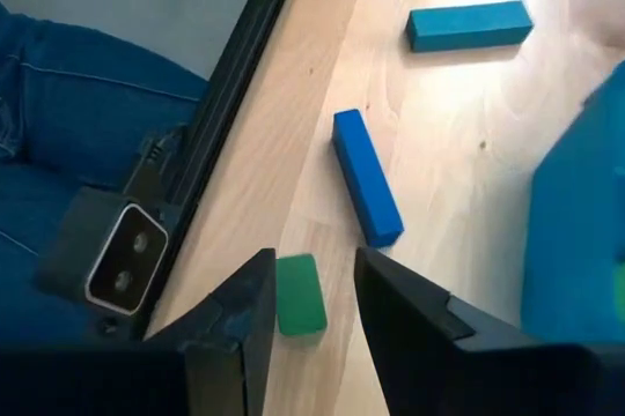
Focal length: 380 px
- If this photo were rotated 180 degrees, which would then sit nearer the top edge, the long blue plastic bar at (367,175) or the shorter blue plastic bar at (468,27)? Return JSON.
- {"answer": "the long blue plastic bar"}
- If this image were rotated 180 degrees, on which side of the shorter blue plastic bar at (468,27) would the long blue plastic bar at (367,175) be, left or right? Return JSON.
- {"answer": "right"}
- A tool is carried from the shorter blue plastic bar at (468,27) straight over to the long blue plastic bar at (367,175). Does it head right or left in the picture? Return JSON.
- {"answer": "left"}
